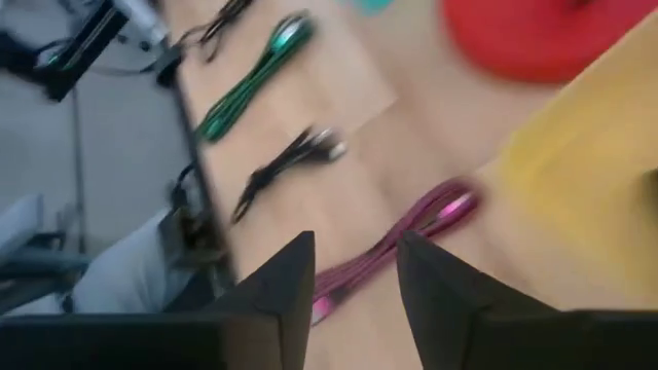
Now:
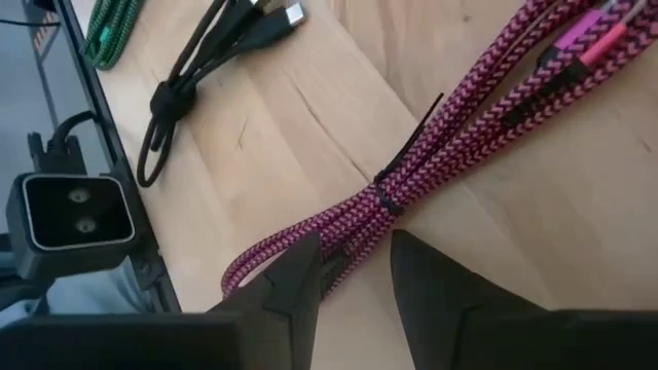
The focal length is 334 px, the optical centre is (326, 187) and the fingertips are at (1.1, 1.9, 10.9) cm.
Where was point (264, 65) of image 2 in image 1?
[316, 172]
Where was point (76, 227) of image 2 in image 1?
[194, 243]
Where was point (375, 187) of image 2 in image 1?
[371, 254]
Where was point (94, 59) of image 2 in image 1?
[203, 135]
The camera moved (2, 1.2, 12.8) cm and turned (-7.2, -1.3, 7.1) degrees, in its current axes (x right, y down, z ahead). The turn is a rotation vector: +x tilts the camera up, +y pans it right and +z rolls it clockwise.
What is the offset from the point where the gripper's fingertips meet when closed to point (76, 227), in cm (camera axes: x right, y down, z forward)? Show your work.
In image 1: (194, 243)
Lens distortion: small
Without the rotation = (194, 243) rotated by (7.2, 1.3, -7.1) degrees = (210, 215)
Disparity in x = 210 - 76 = 134 px
Pixels from centre = 210 - 326 = -116 px
Depth = (focal length * move right - pixels from centre * move ahead) / disparity = (334 * 2 - (-116) * 12.8) / 134 = (668 - (-1484.8)) / 134 = 2152.8 / 134 = 16.1 cm
Right of the camera ~ -12.2 cm
Down from the camera ~ 2.0 cm
Offset = (right, down, depth) - fingertips = (-12.2, 2.0, 16.1) - (1.1, 1.9, 10.9) = (-13.3, 0.1, 5.2) cm
Between the fingers? no
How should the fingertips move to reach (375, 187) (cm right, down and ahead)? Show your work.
In image 1: (371, 254)
Lens distortion: small, but the shift is too small to rely on once the turn is undone
Depth ~ 9.9 cm
Right of the camera = (x - centre x) * depth / focal length = (375 - 326) * 9.9 / 334 = 1.5 cm
Down from the camera = (y - centre y) * depth / focal length = (187 - 187) * 9.9 / 334 = 0.0 cm
Offset = (right, down, depth) - fingertips = (1.5, 0.0, 9.9) - (1.1, 1.9, 10.9) = (0.4, -1.9, -1.0) cm
Between the fingers? no
